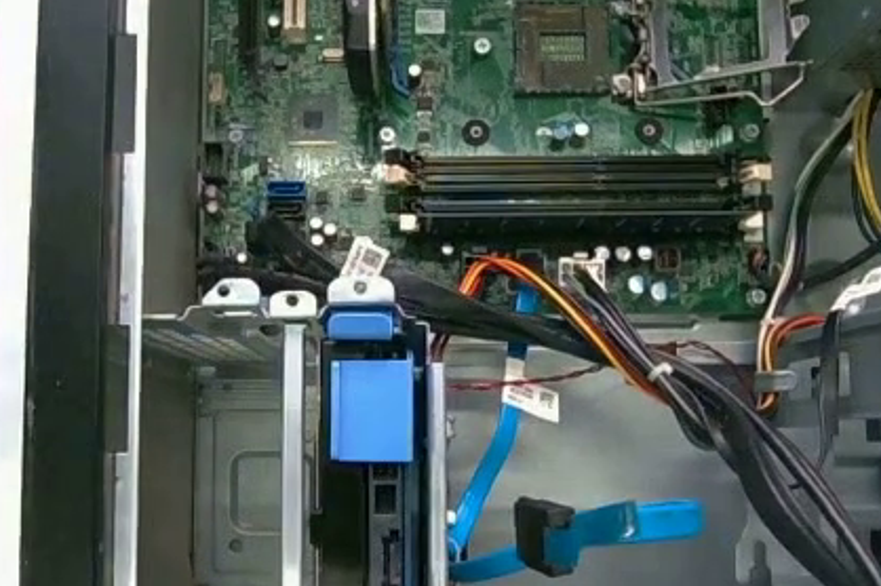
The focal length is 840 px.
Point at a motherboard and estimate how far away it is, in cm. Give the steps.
Pixel: (479, 53)
Edge pixels: (207, 67), (780, 87)
Size in the image = √((780 - 207)² + (87 - 67)²) = 573 px
Real size ≈ 24.5 cm
Depth = focal length × real size / size in the image = 840 × 24.5 / 573 = 35.9 cm
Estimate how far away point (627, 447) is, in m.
0.370
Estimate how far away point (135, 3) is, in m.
0.216
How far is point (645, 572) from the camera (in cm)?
36.5
